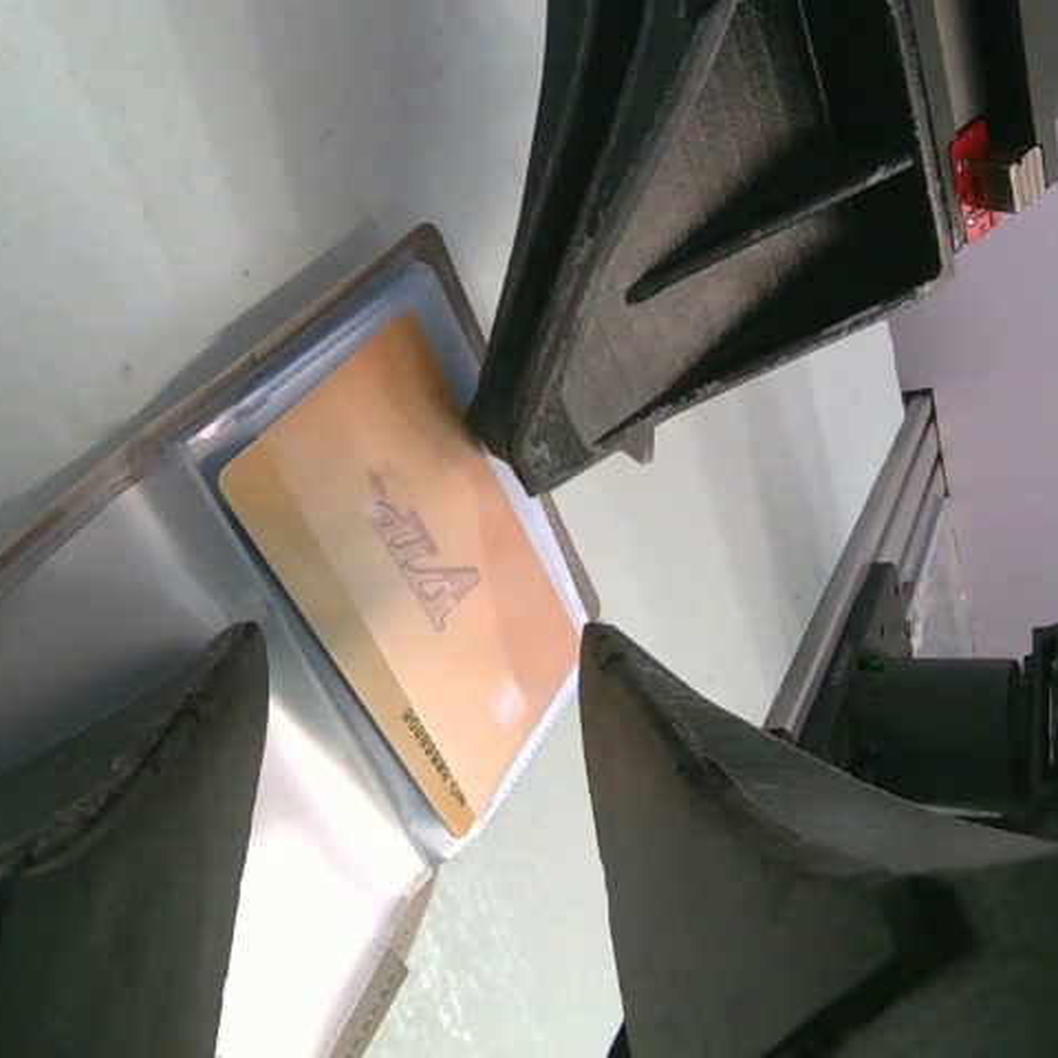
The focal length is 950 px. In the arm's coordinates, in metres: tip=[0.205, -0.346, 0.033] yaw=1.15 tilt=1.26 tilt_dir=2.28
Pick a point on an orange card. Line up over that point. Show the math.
Orange card: at (415, 563)
Where the gripper would land: (339, 648)
Error right in the picture ≈ 0.019 m
Error up in the picture ≈ 0.016 m
Picture right, in the arm's axes = (cos(yaw), sin(yaw)) = (cos(1.15), sin(1.15)) = (0.408, 0.913)
Picture up, in the arm's axes = (-sin(yaw), cos(yaw)) = (-0.913, 0.408)
Move = error right * picture right + error up * picture up = 0.019 * (0.408, 0.913) + 0.016 * (-0.913, 0.408) = (-0.007, 0.024) m
New position = tip + move = (0.205, -0.346) + (-0.007, 0.024) = (0.198, -0.322) m
Length of the move = sqrt((-0.007)^2 + 0.024^2) = 0.025 m
Lined up before moving (within 0.02 m)? 0.025 >= 0.02, so no
